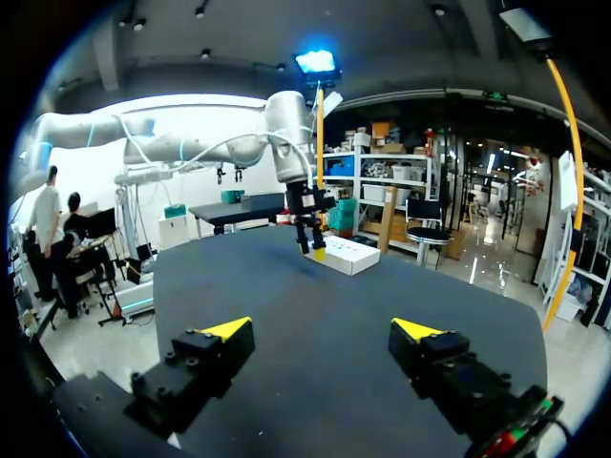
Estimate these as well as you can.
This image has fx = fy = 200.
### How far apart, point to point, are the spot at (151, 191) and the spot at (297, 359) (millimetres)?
around 3214 mm

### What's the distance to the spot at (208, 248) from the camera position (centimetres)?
around 71.9 cm

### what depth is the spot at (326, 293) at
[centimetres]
around 45.1 cm

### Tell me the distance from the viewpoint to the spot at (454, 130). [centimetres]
around 233.5 cm

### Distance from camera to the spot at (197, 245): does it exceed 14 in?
yes

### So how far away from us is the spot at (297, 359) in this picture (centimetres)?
around 26.5 cm

